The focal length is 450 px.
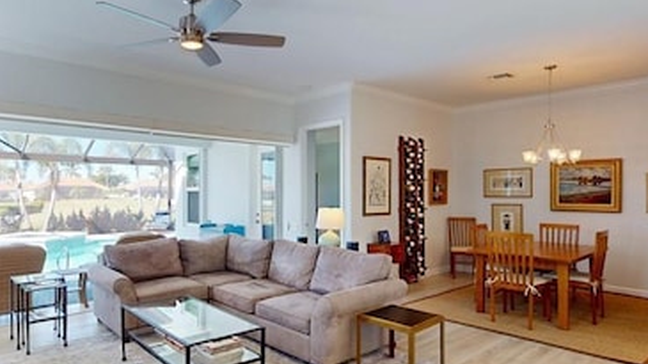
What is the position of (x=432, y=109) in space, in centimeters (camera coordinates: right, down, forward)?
(166, -114, 742)

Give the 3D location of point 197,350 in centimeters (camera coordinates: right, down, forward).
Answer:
(-90, 119, 310)

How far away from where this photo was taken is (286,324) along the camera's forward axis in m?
3.67

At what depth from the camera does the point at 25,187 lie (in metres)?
7.50

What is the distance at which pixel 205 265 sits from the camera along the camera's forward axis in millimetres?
5034

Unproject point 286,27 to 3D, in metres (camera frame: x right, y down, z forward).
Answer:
(-0.34, -1.31, 3.88)

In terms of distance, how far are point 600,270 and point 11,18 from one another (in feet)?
19.8

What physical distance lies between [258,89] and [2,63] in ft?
9.67

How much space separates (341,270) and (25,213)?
6332mm

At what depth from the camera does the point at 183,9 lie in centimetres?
338

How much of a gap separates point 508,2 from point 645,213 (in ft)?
13.5

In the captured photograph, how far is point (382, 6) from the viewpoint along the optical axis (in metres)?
3.52

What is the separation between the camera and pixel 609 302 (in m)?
5.77

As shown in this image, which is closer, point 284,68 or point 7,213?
point 284,68

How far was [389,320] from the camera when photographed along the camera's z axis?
3.38m

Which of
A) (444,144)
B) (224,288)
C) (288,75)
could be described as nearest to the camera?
(224,288)

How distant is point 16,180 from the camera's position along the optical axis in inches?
290

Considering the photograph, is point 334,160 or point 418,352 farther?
point 334,160

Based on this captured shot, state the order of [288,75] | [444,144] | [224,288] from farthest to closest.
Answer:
1. [444,144]
2. [288,75]
3. [224,288]

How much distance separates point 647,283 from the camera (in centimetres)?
614

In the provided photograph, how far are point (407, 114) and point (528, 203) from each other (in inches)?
88.8

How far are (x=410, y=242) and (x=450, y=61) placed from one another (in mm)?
2772

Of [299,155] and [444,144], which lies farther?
[444,144]
